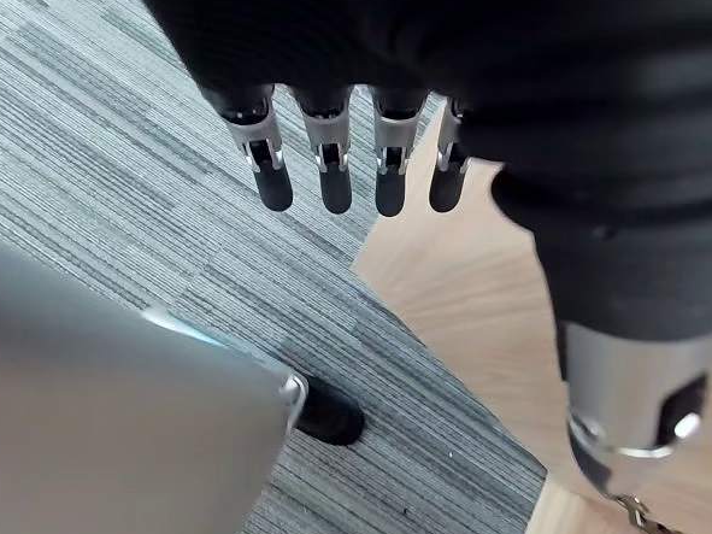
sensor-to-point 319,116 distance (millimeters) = 129
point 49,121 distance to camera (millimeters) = 566
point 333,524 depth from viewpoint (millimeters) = 472
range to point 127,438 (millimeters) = 125
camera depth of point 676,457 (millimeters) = 257
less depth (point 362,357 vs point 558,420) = point 558,420
